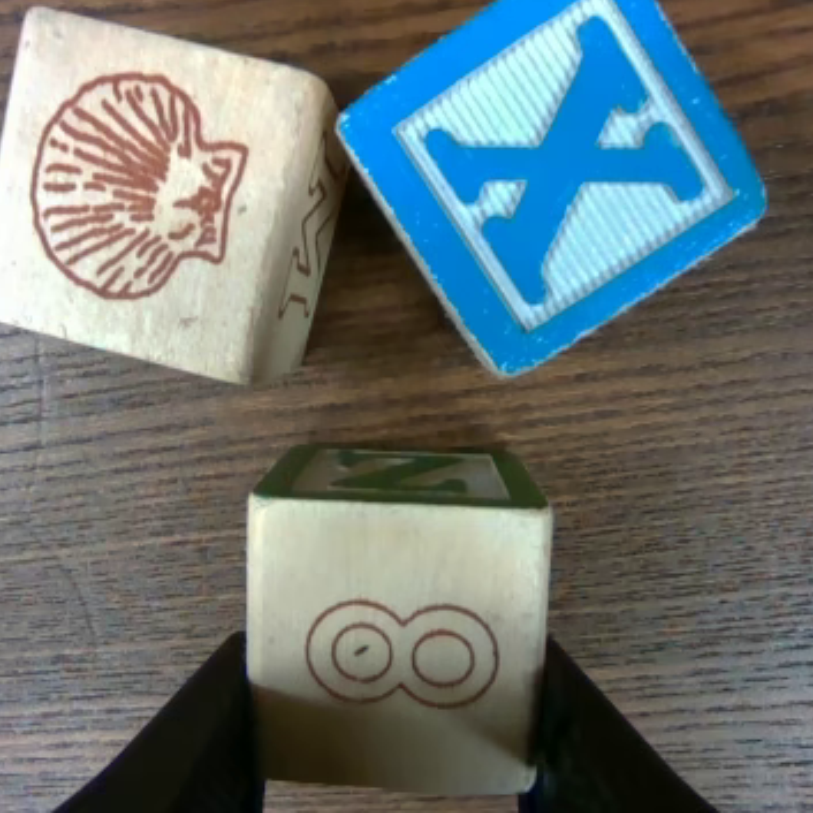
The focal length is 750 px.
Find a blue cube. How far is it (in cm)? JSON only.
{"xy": [551, 157], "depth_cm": 6.7}
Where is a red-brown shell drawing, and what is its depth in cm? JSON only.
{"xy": [137, 183], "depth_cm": 7.0}
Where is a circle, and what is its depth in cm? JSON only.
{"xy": [438, 652], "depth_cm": 7.7}
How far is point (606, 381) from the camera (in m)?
0.100
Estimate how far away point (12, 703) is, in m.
0.110
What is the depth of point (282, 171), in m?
0.069
